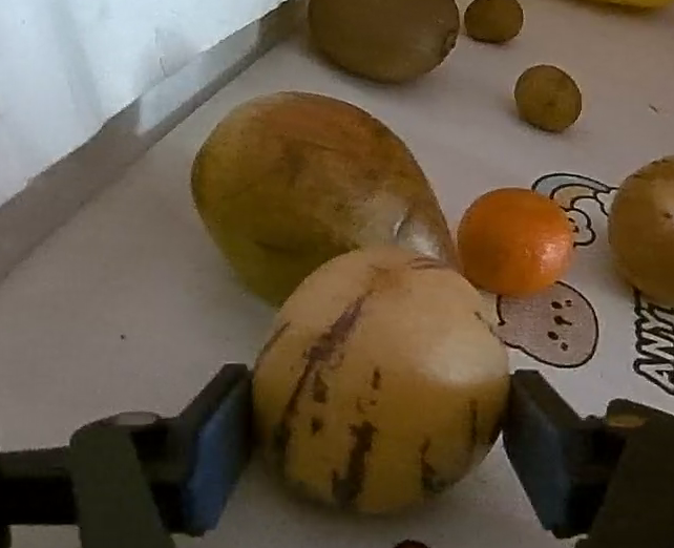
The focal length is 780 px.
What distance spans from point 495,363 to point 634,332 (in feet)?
0.34

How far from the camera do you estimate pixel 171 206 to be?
222mm

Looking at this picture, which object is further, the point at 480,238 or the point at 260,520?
the point at 480,238

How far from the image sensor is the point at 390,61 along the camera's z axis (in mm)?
296

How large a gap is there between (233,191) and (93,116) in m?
0.04

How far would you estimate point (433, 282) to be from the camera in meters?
0.14

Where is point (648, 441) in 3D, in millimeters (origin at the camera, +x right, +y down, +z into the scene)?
(41, 23, 98)

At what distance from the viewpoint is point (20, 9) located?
14.0 cm

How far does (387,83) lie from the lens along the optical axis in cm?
31.2

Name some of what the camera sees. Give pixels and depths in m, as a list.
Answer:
- striped melon [380,381]: 0.131 m

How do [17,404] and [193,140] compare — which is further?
[193,140]

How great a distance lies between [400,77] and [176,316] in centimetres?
15.6

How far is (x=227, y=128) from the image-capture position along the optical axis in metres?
0.18

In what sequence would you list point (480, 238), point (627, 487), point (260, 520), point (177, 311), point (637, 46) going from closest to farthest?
point (627, 487)
point (260, 520)
point (177, 311)
point (480, 238)
point (637, 46)

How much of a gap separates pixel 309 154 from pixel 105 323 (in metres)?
0.06

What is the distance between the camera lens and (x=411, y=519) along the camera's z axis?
0.16 m

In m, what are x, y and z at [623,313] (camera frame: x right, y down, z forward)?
(0.088, 0.013, 0.230)

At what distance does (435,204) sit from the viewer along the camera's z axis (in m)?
0.18
